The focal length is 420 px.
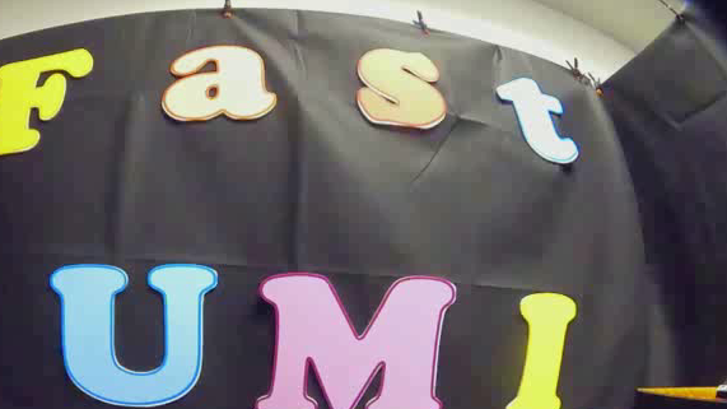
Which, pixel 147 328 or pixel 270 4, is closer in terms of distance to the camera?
pixel 147 328

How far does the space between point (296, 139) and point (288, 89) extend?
0.13 m

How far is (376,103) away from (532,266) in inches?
19.40

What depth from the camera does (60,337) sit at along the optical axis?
0.59 m

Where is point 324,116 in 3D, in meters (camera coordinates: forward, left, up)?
(0.806, 0.067, 0.200)

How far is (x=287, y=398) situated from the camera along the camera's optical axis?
0.66m

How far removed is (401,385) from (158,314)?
0.50 m

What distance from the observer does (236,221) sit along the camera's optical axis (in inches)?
28.52

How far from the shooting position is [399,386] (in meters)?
0.72

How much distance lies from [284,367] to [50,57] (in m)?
0.99

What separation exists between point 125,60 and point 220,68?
229mm

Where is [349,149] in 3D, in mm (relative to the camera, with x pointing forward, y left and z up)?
(799, 22, 121)

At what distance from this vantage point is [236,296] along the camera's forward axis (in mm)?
689

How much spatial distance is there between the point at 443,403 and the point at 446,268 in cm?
30.1

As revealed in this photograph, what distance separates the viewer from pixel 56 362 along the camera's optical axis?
572mm

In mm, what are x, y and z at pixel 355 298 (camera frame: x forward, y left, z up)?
(735, 11, -193)

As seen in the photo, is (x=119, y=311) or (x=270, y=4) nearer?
(x=119, y=311)

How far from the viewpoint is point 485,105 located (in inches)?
36.05

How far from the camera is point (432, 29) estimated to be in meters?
0.98

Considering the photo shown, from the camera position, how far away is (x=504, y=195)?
2.794 ft
